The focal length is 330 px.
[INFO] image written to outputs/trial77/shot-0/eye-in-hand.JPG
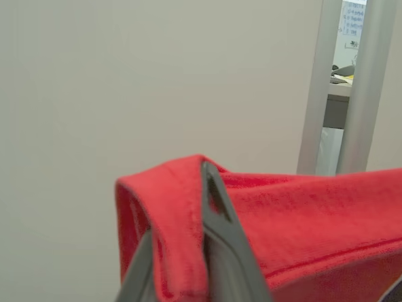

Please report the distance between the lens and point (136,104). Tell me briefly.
Estimated at 42.0 cm.

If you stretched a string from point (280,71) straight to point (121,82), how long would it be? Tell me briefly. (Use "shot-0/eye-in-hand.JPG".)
20.8 cm

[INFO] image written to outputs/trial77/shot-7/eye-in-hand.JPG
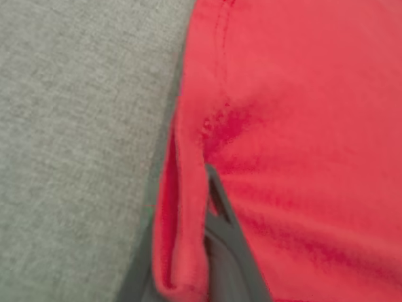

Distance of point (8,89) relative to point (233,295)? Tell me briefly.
Close to 8.7 cm.

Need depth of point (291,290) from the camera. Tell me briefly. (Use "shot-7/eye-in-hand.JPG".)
9.9 cm.

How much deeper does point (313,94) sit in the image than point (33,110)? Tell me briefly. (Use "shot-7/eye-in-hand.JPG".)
5.0 cm, approximately.

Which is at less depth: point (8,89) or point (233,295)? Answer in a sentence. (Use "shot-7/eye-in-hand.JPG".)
That would be point (233,295).

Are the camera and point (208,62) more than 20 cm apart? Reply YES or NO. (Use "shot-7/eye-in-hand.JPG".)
NO

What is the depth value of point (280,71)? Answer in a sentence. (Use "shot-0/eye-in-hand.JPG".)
It's about 44.4 cm away.

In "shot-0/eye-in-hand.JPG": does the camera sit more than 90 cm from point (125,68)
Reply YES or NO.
NO

